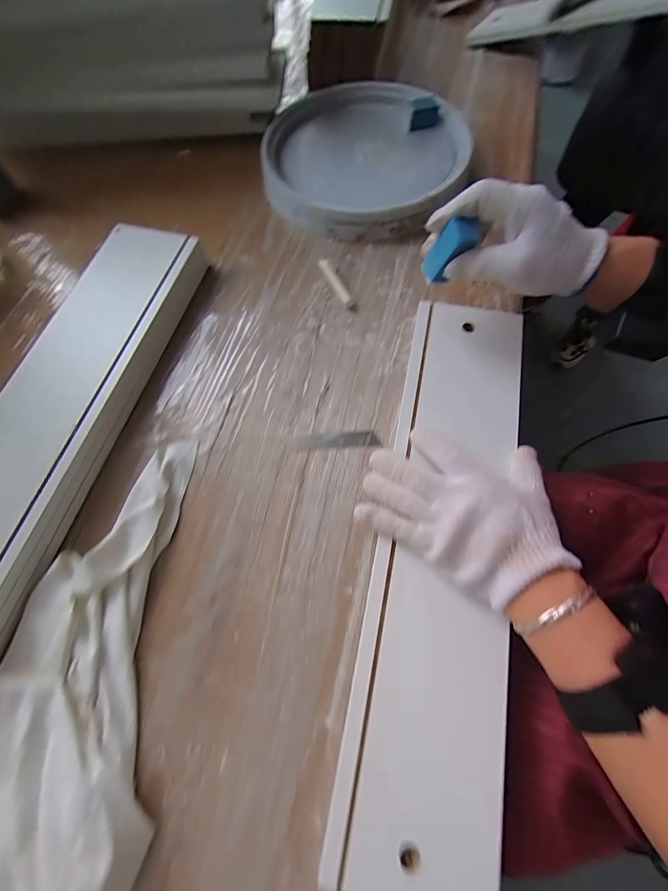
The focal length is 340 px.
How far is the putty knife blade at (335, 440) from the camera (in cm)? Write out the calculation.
Endpoints: (288, 443), (378, 437)
True size ≈ 9.6 cm
Apparent size = sqrt((378 - 288)^2 + (443 - 437)^2) = 90 px
Distance from the camera = focal length * true size / apparent size = 340 * 9.6 / 90 = 36.3 cm
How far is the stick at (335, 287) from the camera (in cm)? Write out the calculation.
Endpoints: (320, 259), (353, 311)
True size ≈ 7.7 cm
Apparent size = sqrt((353 - 320)^2 + (311 - 259)^2) = 62 px
Distance from the camera = focal length * true size / apparent size = 340 * 7.7 / 62 = 42.2 cm
